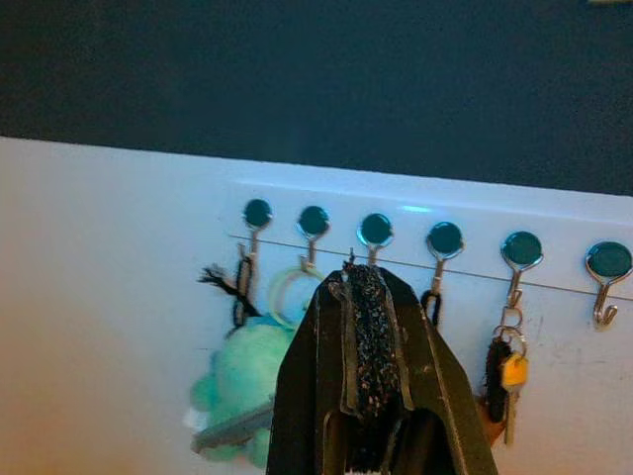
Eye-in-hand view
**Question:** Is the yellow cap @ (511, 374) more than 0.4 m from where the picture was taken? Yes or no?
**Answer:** no

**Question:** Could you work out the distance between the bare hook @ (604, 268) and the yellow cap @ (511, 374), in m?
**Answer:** 0.078

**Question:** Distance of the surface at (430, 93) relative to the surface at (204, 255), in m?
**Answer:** 0.193

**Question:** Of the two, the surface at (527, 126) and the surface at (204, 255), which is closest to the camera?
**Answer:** surface at (527, 126)

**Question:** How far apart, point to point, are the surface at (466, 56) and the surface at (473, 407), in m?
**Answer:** 0.232

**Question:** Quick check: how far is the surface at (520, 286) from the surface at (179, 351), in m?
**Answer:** 0.239

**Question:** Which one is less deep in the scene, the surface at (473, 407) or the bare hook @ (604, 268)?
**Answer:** surface at (473, 407)

